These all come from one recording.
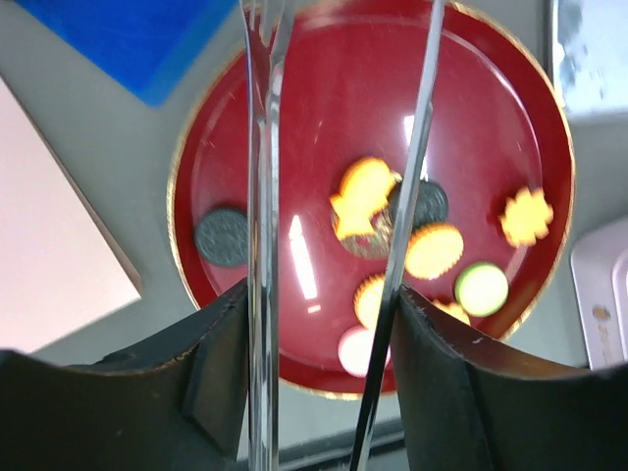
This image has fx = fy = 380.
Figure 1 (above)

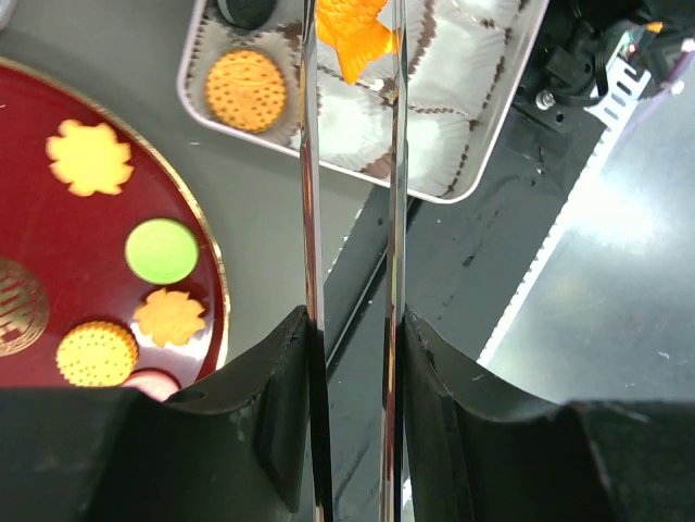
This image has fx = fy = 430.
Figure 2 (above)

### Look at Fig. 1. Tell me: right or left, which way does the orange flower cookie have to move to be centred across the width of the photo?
left

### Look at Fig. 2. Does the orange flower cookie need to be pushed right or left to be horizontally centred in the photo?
right

